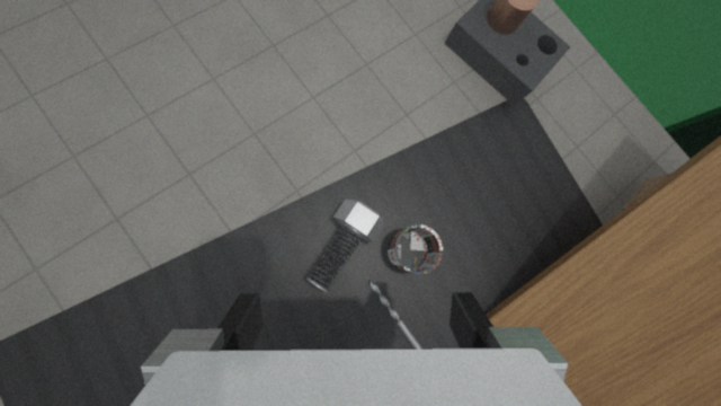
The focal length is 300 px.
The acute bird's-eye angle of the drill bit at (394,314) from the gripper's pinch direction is 54°.
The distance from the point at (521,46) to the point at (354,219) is 212 mm.
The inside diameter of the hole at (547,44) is 20 mm.
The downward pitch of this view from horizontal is 77°.
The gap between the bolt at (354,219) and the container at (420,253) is 10 mm.
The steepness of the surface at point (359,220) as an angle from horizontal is 1°.
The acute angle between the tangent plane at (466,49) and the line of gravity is 0°.
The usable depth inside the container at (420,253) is 24 mm.
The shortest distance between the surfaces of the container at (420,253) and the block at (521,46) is 152 mm.
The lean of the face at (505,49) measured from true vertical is 90°.
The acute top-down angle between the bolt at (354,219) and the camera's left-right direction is 57°.
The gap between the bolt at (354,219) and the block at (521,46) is 169 mm.
